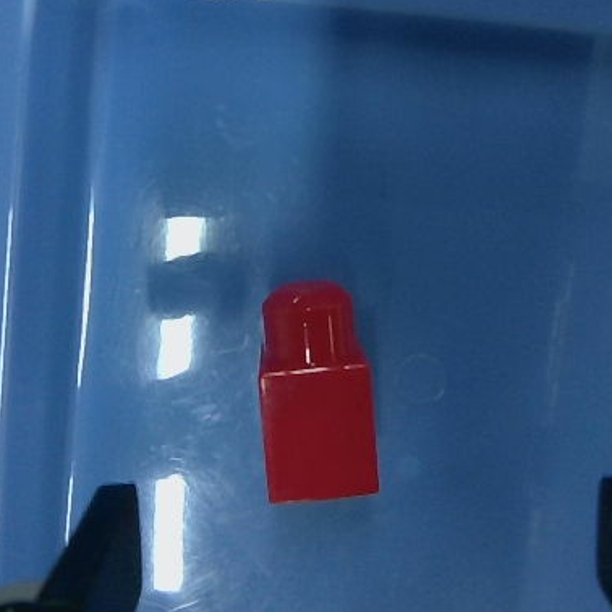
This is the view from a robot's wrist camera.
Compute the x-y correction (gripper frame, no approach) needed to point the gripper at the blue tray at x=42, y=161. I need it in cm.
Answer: left by 8.2 cm; up by 7.0 cm
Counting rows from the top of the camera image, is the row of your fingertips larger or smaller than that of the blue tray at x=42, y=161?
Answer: larger
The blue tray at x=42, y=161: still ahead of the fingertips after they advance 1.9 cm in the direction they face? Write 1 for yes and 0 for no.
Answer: 1
